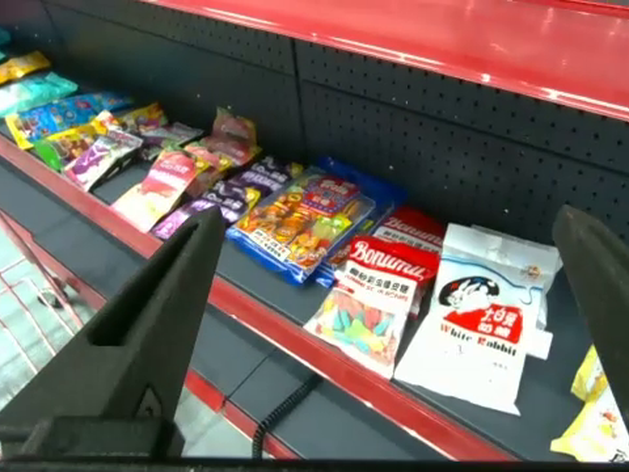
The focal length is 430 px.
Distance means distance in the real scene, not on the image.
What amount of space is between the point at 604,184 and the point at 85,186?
2.727 ft

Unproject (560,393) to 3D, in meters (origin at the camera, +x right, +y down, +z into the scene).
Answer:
(0.277, 0.178, 0.461)

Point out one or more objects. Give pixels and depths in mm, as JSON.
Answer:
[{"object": "white bag", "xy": [486, 321], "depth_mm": 492}]

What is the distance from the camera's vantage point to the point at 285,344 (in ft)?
1.921

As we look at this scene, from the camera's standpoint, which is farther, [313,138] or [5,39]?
[5,39]

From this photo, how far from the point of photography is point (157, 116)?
101.0cm

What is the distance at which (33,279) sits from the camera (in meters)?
1.274

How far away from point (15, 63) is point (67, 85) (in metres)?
0.233

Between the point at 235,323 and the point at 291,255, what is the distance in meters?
0.496

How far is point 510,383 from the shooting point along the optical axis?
459 mm

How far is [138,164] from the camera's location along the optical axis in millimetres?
882

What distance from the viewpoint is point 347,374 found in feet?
1.738

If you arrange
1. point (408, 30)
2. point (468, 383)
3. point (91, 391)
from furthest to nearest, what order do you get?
point (468, 383)
point (408, 30)
point (91, 391)

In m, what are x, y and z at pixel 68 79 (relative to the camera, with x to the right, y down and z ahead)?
(-0.655, -0.421, 1.227)

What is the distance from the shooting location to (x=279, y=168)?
2.604 feet

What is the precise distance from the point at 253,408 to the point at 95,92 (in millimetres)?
885

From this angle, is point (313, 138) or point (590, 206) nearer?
point (590, 206)

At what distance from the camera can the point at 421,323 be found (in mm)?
532
